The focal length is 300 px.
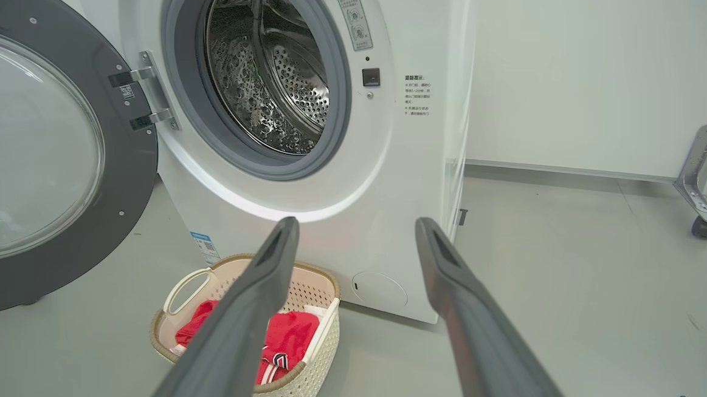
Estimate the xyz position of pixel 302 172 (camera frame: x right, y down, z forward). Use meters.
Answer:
(-0.083, -0.042, 0.481)

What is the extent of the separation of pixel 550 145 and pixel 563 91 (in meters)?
0.14

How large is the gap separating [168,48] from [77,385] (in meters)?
0.64

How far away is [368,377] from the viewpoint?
1.589 feet

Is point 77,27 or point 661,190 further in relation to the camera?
point 661,190

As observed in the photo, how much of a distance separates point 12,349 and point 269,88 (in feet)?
2.75

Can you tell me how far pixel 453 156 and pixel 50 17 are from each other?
1.833 feet

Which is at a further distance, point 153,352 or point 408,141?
point 153,352

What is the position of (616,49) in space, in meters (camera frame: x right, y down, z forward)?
(0.590, -0.335, 0.687)

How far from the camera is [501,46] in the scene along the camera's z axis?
773 mm

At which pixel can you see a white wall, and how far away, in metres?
(595, 71), 0.725 metres

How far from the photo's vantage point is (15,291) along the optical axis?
0.37m

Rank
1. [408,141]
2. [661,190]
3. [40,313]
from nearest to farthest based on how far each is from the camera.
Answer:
[408,141] < [40,313] < [661,190]

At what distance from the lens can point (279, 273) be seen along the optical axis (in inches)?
3.32

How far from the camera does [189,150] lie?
559 millimetres

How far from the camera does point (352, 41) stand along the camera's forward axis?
0.35 m

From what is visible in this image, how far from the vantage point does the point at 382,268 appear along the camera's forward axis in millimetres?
498

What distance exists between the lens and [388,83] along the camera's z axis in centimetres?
36.4
